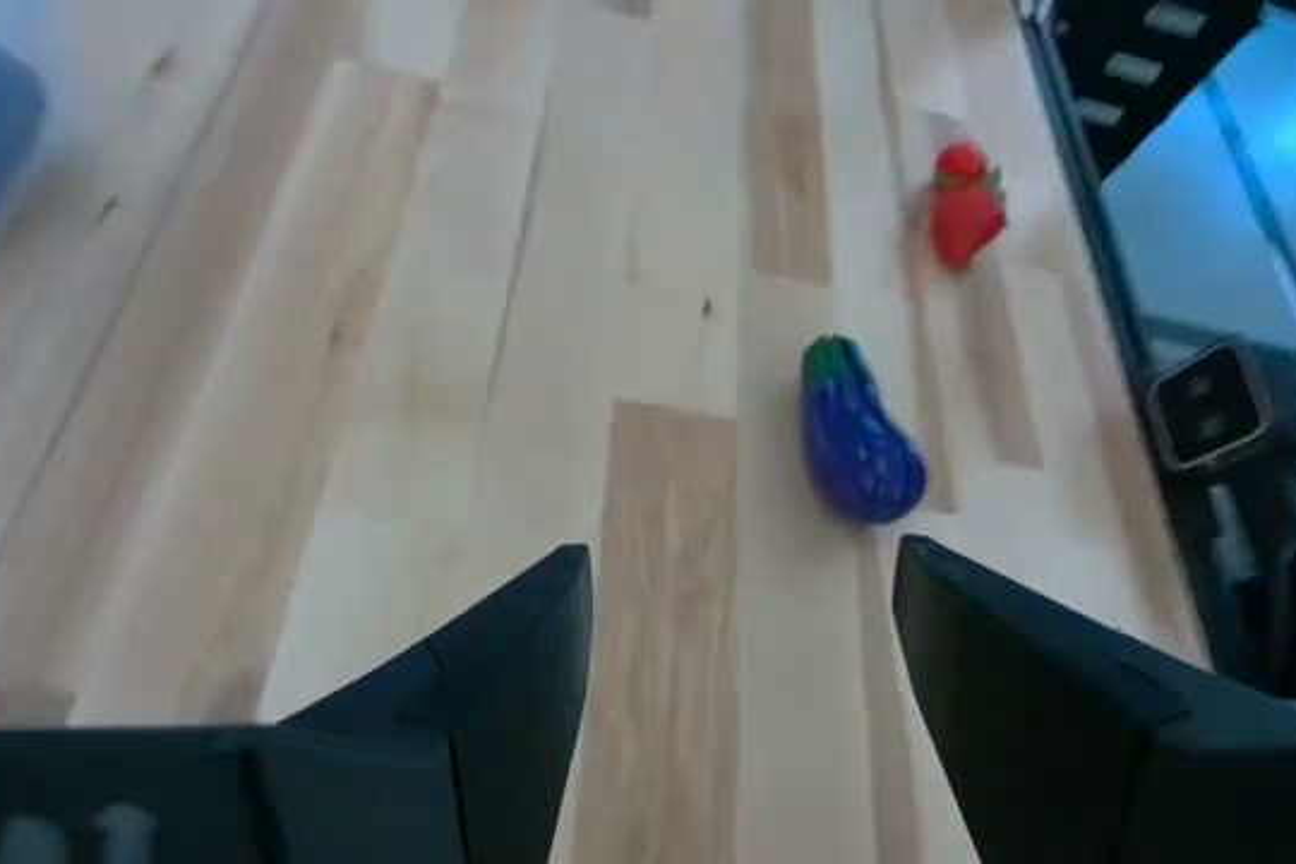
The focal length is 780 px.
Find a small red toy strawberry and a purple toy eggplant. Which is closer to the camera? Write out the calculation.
Small red toy strawberry: pixel (973, 200), depth ~ 34.4 cm
Purple toy eggplant: pixel (860, 452), depth ~ 25.9 cm
Comparison: 25.9 < 34.4
Closer to the camera: purple toy eggplant
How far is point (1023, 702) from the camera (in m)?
0.07
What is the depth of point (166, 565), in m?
0.22
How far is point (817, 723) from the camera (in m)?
0.24
